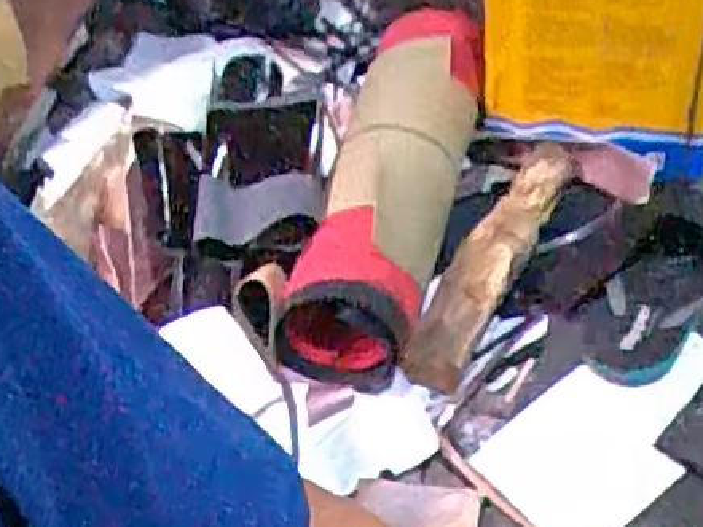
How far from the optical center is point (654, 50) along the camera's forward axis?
101.4 cm

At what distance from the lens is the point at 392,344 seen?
0.823m

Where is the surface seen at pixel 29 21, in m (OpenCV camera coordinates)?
(-0.341, -0.256, 1.045)

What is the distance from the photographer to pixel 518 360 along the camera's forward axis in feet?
2.951

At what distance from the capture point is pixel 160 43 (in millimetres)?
1230

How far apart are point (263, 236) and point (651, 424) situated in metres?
0.365

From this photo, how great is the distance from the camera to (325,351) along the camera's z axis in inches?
33.21

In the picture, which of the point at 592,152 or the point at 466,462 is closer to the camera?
the point at 466,462

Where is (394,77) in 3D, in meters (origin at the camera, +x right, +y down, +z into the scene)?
(0.048, -0.208, 1.111)

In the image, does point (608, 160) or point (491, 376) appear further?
point (608, 160)

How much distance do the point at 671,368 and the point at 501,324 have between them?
154 millimetres

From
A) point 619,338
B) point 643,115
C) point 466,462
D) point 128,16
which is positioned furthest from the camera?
point 128,16

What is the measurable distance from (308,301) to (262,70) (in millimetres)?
387

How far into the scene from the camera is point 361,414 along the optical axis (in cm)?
85.9

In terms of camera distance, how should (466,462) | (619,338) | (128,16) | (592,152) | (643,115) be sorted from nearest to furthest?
(466,462)
(619,338)
(592,152)
(643,115)
(128,16)

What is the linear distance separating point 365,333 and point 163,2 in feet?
2.740

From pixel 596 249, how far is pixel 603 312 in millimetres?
63

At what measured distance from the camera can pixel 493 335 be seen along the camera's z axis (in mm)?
907

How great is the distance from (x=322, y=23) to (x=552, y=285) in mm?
610

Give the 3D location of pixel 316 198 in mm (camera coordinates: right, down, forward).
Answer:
(-32, -59, 890)

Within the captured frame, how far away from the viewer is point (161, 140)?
0.988m

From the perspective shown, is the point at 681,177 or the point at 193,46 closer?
the point at 681,177

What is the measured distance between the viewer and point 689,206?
96.3 centimetres
